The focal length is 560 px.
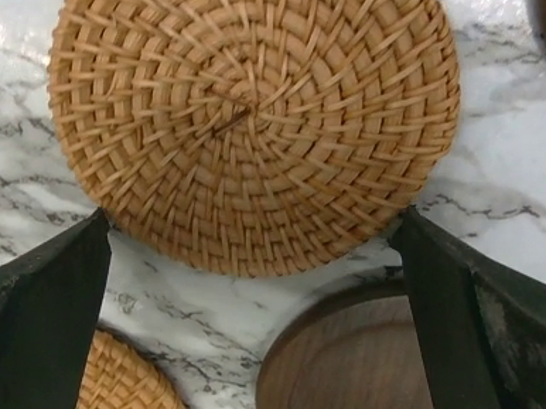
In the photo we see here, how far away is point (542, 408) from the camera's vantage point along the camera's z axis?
0.241 feet

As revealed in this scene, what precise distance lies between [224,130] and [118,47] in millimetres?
31

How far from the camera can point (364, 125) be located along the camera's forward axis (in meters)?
0.132

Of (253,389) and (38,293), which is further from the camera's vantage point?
(253,389)

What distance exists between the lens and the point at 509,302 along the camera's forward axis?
8.7cm

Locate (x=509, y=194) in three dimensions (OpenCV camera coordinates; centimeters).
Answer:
(6.2, -0.3, 14.6)

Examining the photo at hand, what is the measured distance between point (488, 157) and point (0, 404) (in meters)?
0.120

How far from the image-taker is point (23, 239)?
16.2 cm

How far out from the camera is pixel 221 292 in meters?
0.166

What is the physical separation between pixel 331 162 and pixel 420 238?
0.091 ft

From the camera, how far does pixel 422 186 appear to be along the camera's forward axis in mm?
138

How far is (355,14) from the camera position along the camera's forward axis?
12.1 centimetres

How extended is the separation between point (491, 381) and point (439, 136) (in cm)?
6.1

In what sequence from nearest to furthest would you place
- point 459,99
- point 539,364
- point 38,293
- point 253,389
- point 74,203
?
1. point 539,364
2. point 38,293
3. point 459,99
4. point 74,203
5. point 253,389

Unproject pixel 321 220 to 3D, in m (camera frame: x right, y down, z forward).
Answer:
(0.013, 0.004, 0.143)

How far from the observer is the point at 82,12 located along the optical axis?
123 millimetres

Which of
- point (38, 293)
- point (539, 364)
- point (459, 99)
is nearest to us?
point (539, 364)

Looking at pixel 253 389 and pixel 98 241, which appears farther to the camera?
pixel 253 389

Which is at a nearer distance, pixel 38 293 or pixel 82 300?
pixel 38 293

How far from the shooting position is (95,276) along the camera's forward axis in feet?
0.459

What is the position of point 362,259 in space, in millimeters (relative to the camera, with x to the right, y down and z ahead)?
(25, 15, 158)

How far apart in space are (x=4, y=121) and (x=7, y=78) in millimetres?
12

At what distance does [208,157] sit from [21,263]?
0.162 feet
